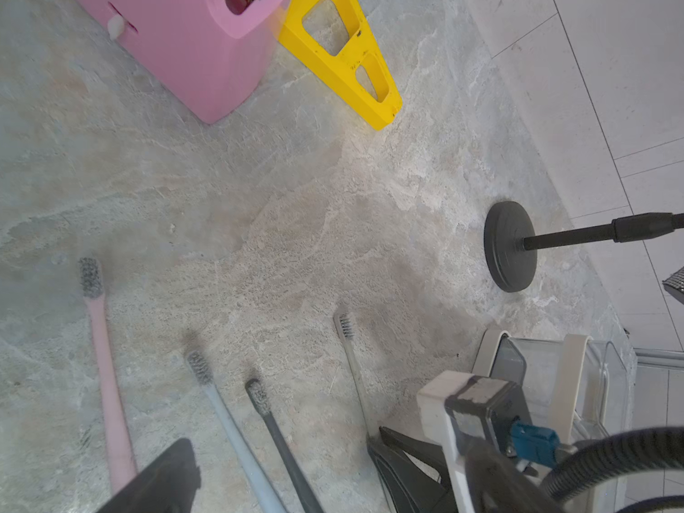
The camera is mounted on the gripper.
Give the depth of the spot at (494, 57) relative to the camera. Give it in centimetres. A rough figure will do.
Maybe 47 cm.

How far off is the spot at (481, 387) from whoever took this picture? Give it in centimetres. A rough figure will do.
It's about 17 cm away.

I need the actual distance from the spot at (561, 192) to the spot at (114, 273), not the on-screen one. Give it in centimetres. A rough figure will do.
Straight line: 68 cm.

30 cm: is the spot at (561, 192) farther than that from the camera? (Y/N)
Y

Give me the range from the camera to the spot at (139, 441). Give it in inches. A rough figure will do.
About 6 in.

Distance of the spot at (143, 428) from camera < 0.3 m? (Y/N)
Y

